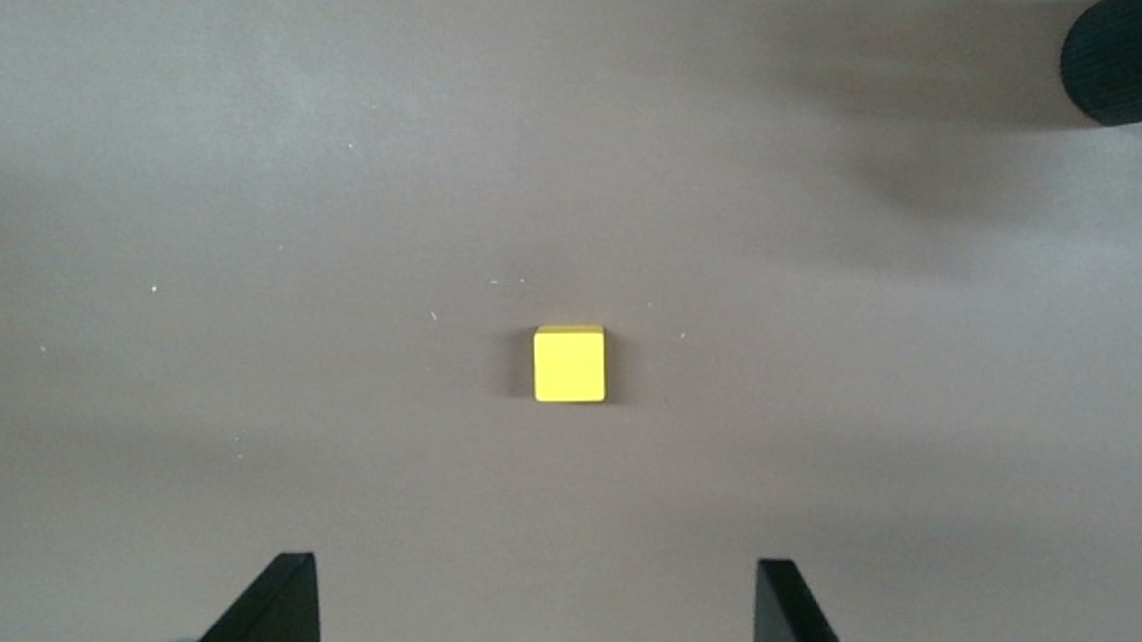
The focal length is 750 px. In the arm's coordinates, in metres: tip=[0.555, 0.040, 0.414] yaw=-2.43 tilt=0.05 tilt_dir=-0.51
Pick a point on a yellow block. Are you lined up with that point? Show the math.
Yellow block: at (570, 351)
Going straight down, the gripper lands at: (582, 354)
Offset right in the image ≈ -0.009 m
Offset up in the image ≈ 0.001 m
Image right, in the arm's axes = (cos(yaw), sin(yaw)) = (cos(-2.43), sin(-2.43)) = (-0.757, -0.653)
Image up, in the arm's axes = (-sin(yaw), cos(yaw)) = (0.653, -0.757)
Move = offset right × image right + offset up × image up = -0.009 × (-0.757, -0.653) + 0.001 × (0.653, -0.757) = (0.007, 0.005) m
New position = tip + move = (0.555, 0.040) + (0.007, 0.005) = (0.562, 0.045) m
Length of the move = √(0.007² + 0.005²) = 0.009 m
Lined up (within 0.02 m)? 0.009 < 0.02, so yes
